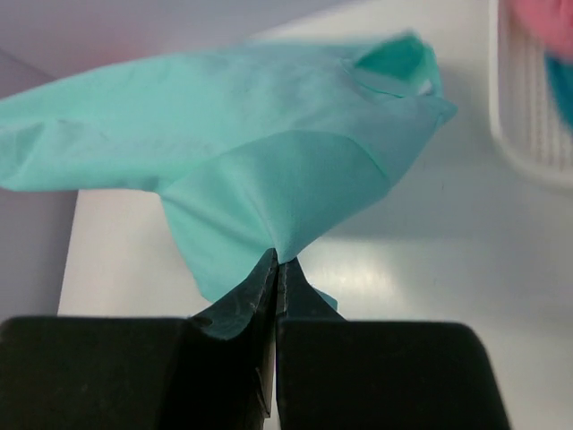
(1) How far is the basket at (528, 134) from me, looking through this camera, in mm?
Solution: Roughly 366 mm
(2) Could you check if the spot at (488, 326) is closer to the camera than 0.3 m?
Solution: No
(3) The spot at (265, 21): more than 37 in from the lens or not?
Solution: No
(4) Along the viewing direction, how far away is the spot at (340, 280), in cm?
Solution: Roughly 48.3 cm
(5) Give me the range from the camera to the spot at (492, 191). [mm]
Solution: Roughly 413 mm
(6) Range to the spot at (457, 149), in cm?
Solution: Roughly 44.1 cm
